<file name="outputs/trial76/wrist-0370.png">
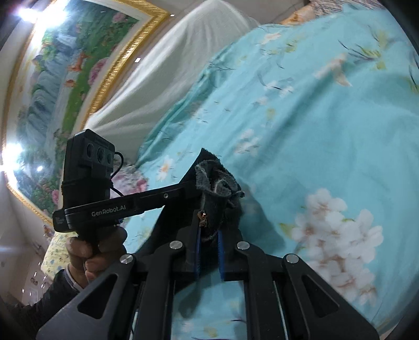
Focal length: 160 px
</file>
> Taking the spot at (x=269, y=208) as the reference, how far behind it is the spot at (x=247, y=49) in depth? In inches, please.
12.6
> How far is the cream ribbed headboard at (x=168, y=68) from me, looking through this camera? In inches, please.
21.9
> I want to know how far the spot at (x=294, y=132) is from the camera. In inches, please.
5.8
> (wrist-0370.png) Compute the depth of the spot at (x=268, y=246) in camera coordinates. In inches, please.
4.4
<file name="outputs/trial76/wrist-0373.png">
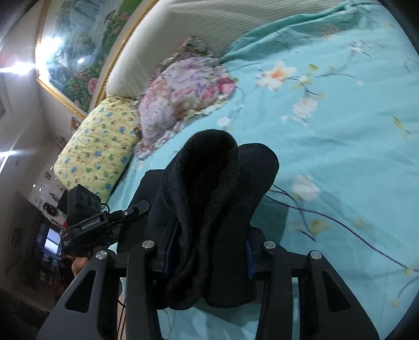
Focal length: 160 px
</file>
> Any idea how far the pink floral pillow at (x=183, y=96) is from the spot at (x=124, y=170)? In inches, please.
18.2
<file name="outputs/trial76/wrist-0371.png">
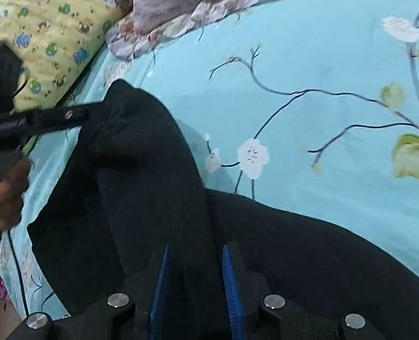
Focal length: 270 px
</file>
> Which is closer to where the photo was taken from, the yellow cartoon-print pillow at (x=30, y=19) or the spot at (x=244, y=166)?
spot at (x=244, y=166)
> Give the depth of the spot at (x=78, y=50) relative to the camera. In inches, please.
17.0
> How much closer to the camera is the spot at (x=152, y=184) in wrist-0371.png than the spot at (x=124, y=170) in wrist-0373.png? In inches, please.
19.9
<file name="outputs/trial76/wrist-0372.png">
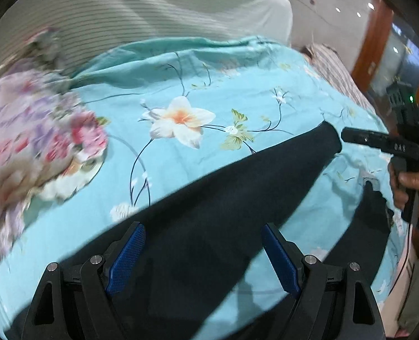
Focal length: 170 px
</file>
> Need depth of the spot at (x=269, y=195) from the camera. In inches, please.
7.3
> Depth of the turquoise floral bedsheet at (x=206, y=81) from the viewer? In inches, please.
13.2
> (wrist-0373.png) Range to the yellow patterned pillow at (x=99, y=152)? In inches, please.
23.3
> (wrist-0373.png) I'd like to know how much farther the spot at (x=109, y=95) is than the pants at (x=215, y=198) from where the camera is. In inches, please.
22.8
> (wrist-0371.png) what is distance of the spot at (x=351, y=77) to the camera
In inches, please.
6.6
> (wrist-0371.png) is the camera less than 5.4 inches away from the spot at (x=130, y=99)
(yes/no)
no
